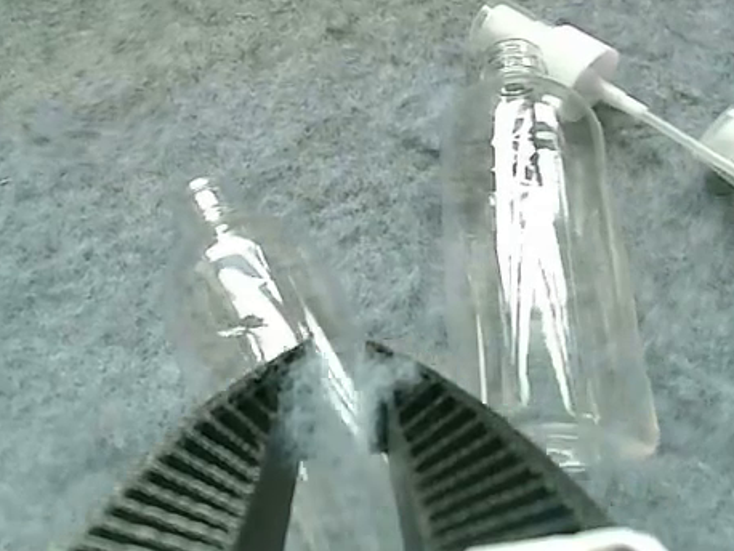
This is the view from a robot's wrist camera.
How far does pixel (726, 100) lie from the point of view of this shot? A rough figure will do.

About 22 cm.

Is pixel (278, 439) nearer the camera than pixel (84, 119), or is it the reverse?

Pixel (278, 439).

I'd like to know the distance between pixel (278, 439) and pixel (84, 119). A rough figure will do.

About 17 cm.

I want to know how far pixel (463, 8) is from the camera. A rough figure will do.

About 24 cm.

camera to pixel (390, 88) distance pls
A rough figure will do.

About 23 cm.

how far away is pixel (103, 530) from the camera in this shot
A rough figure will do.

About 9 cm.

how far apart pixel (726, 100) and pixel (390, 88)
A rough figure will do.

About 10 cm.

Would you say pixel (221, 430) sits under 20 cm away from the camera? Yes or no?

Yes.

